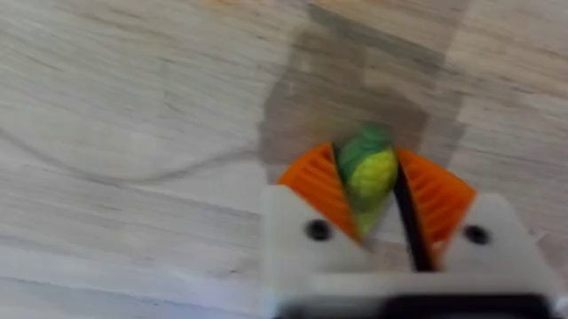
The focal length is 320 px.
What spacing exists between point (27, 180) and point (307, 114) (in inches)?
6.73

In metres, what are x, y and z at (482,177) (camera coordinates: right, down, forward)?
(0.128, 0.009, 0.205)

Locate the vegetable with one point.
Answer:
[367,173]

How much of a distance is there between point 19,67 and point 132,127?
0.057 m

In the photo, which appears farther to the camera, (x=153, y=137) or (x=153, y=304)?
(x=153, y=304)

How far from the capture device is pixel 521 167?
0.202 meters

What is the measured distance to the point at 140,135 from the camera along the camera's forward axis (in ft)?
0.591

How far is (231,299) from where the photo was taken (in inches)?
10.27

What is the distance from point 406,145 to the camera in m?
0.189

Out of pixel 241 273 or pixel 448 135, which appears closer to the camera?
pixel 448 135

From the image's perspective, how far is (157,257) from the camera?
0.231m

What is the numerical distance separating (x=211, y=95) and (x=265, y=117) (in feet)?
0.102

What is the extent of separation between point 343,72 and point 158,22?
0.092 m

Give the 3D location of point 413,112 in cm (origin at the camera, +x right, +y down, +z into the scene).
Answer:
(7.3, -2.8, 17.8)

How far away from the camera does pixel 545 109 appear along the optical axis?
18.1cm

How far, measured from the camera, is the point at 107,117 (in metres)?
0.174

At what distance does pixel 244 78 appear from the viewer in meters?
0.166

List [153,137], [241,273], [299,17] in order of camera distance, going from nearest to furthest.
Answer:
[299,17] → [153,137] → [241,273]
